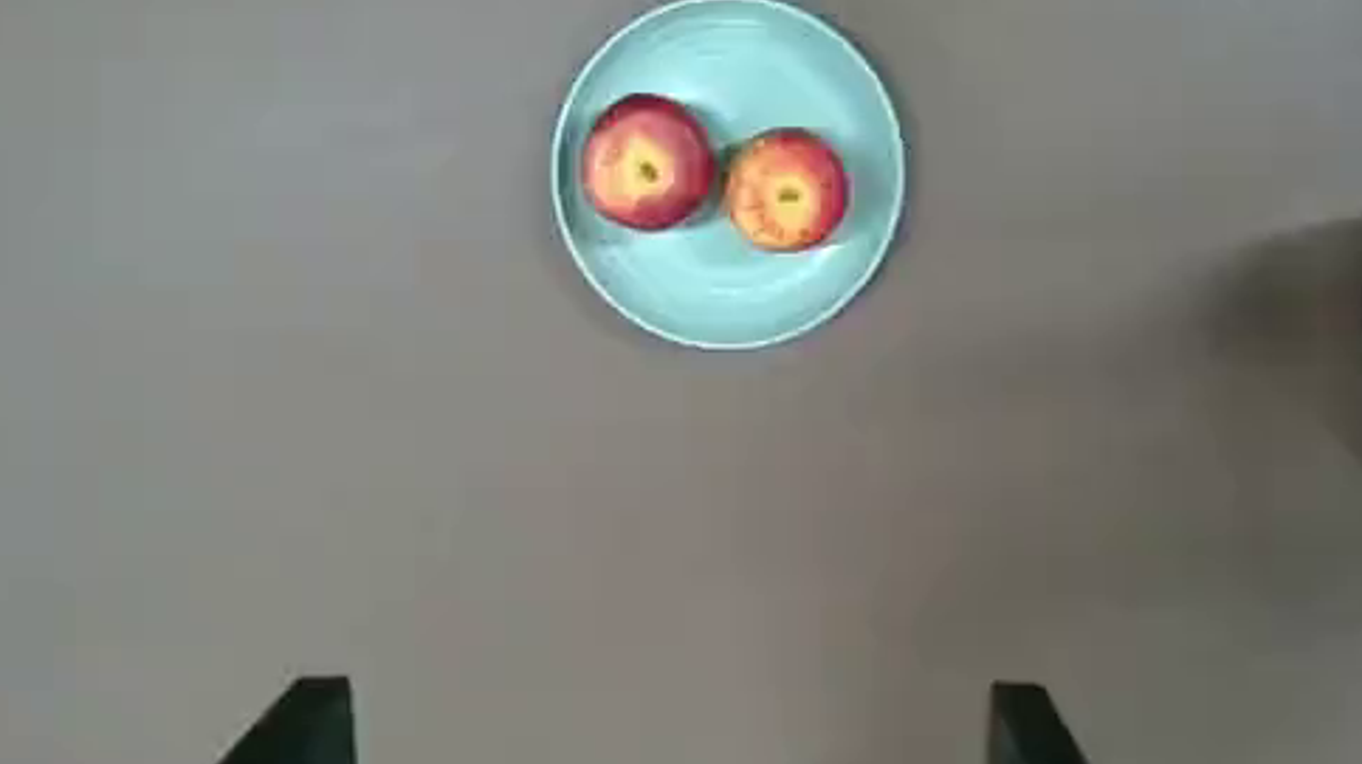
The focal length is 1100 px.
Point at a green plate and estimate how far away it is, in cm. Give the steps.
Location: (751, 63)
Endpoints: (554, 171), (903, 171)
Apparent size = 903 - 554 = 349 px
Actual size ~ 20.2 cm
Distance = focal length * actual size / apparent size = 1100 * 20.2 / 349 = 63.7 cm
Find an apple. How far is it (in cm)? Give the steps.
Location: (647, 159)
Endpoints: (599, 210), (693, 117)
Apparent size = sqrt((693 - 599)**2 + (210 - 117)**2) = 132 px
Actual size ~ 7.0 cm
Distance = focal length * actual size / apparent size = 1100 * 7.0 / 132 = 58.3 cm
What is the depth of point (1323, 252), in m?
0.643
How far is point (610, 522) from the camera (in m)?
0.689
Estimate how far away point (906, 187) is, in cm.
64.5
